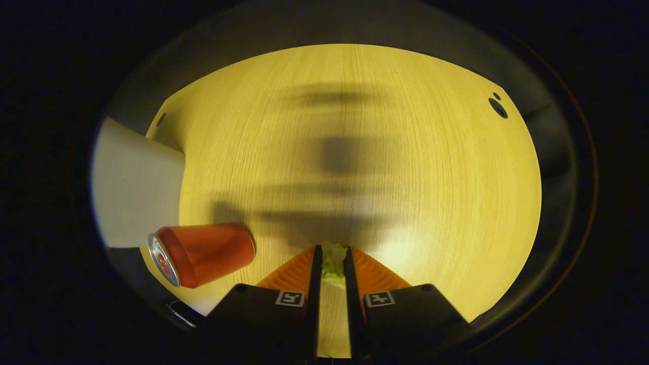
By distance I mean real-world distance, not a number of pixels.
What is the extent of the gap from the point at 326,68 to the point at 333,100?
3.28 inches

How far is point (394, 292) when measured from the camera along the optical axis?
0.062 meters

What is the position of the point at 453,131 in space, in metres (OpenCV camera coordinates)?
(0.165, -0.081, 0.150)

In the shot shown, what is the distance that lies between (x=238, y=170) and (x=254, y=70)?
0.723 feet

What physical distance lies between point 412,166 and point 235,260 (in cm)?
20.8

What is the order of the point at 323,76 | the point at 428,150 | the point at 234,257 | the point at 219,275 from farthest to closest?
the point at 323,76 > the point at 428,150 > the point at 234,257 > the point at 219,275

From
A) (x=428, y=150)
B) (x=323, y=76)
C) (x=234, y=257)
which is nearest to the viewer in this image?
(x=234, y=257)

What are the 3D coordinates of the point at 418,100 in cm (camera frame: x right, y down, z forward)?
(12.2, -12.9, 16.0)

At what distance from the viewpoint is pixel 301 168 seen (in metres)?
0.165

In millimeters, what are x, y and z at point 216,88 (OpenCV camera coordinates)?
(-217, -221, 209)

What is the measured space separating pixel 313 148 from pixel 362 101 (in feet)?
0.304

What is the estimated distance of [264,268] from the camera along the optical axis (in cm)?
15.5

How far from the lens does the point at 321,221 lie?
6.15 inches

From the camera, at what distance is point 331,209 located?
6.17 inches

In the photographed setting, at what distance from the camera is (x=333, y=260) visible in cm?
12.3

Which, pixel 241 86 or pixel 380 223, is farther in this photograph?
pixel 241 86

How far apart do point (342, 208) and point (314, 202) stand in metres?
0.029

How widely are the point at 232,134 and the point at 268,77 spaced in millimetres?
123

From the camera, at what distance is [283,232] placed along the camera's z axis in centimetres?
15.8

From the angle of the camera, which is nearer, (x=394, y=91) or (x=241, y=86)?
(x=394, y=91)

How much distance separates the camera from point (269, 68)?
0.646ft

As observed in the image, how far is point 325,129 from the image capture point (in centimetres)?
16.8

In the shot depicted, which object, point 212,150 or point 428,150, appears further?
point 212,150
